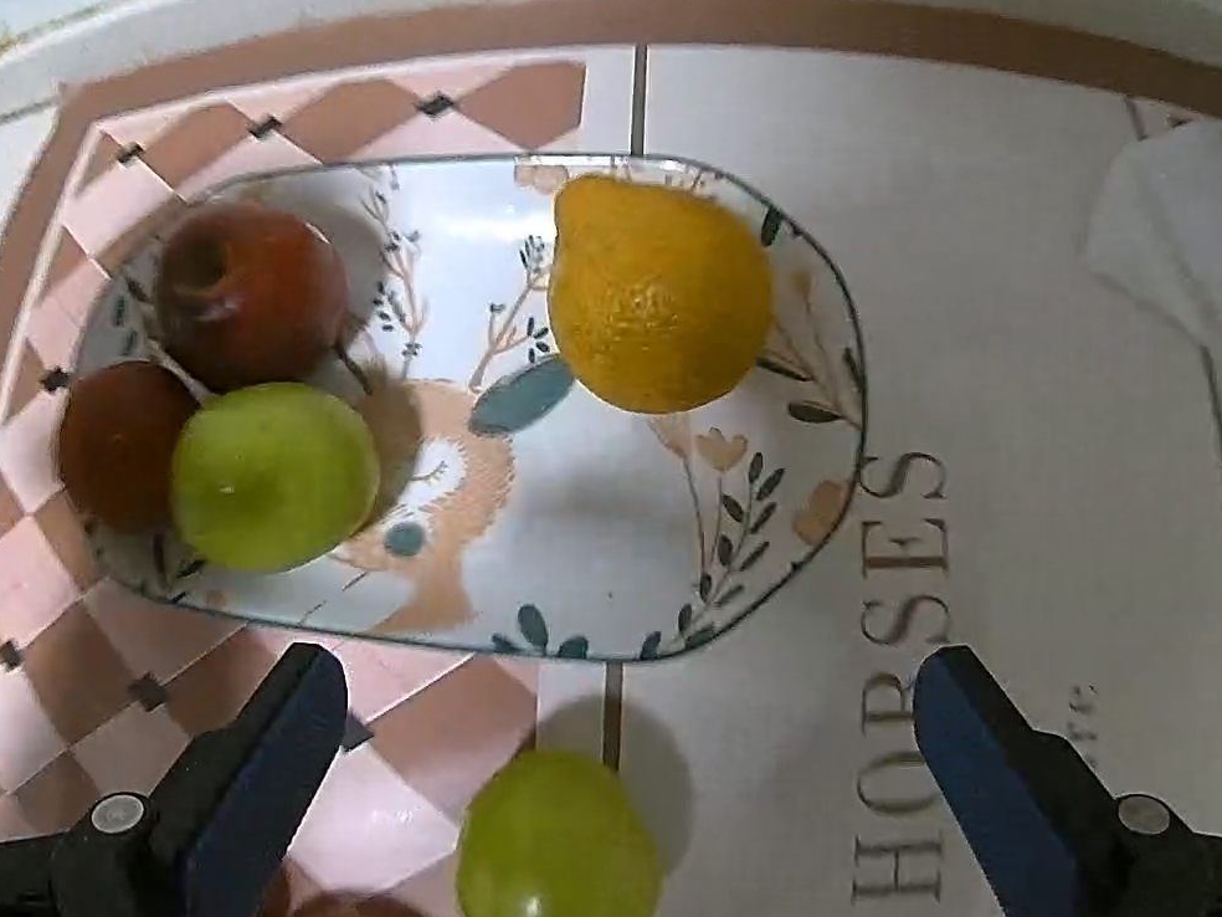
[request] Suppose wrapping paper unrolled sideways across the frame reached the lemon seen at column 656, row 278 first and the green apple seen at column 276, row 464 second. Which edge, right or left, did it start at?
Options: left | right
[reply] right
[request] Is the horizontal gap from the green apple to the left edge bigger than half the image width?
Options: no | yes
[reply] no
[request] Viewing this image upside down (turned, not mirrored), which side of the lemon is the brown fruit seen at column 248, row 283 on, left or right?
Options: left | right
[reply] right
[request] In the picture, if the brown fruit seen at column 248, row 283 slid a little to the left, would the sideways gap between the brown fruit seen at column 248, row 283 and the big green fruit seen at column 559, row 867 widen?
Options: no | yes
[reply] yes
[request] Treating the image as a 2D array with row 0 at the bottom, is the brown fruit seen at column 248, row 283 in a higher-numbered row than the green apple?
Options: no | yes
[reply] yes
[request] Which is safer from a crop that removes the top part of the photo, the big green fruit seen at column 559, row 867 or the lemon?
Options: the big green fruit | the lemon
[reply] the big green fruit
